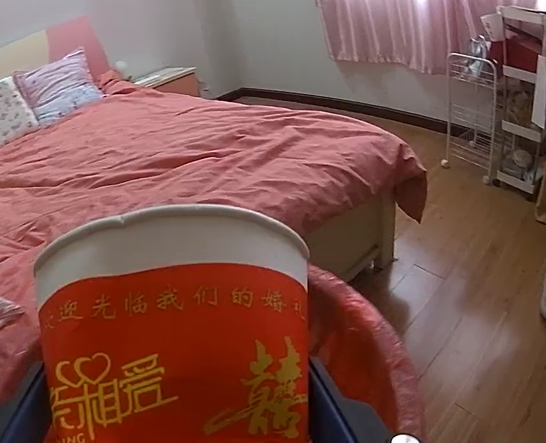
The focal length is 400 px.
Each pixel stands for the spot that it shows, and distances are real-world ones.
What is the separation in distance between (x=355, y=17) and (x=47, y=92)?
1.85 meters

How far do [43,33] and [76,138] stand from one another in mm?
1036

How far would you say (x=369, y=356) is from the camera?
0.721 feet

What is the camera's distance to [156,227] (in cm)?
10.7

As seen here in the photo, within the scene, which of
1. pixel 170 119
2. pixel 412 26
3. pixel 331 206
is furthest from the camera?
pixel 412 26

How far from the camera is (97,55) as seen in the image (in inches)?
86.96

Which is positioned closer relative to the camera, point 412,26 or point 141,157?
point 141,157

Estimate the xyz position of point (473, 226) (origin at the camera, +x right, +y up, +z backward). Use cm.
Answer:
(80.9, 0.3, -145.5)

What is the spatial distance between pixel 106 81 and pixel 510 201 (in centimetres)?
229.1

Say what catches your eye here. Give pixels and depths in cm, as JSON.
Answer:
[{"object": "floor", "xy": [471, 333], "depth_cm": 104.5}]

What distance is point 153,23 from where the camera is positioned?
2.54 m

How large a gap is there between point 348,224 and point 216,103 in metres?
0.81

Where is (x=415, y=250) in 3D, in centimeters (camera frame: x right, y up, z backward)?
(52.1, -9.1, -138.1)

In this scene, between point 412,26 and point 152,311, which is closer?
point 152,311

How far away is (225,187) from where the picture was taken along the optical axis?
89.9 centimetres

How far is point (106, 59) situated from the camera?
2258mm

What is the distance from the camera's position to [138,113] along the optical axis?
65.10 inches

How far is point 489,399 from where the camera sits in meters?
0.86
